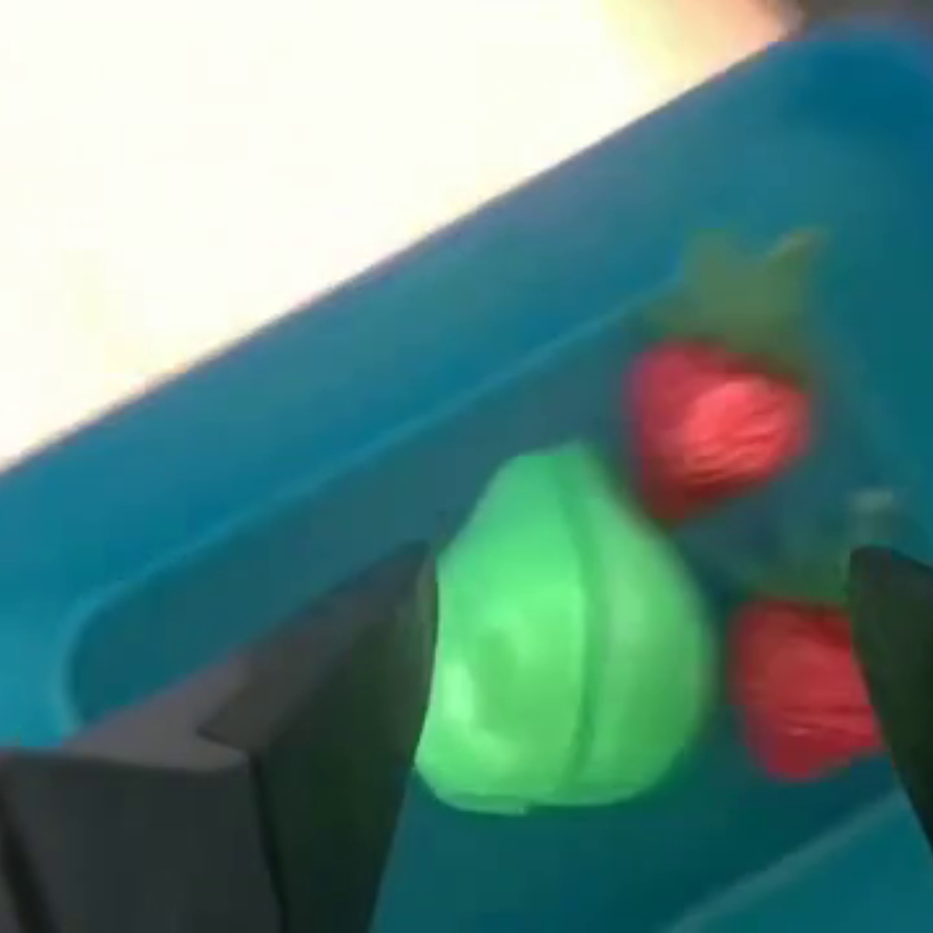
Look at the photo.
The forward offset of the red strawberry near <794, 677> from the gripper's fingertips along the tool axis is two centimetres.
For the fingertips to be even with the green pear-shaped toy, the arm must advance one centimetre.
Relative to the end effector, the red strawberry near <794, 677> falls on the right.
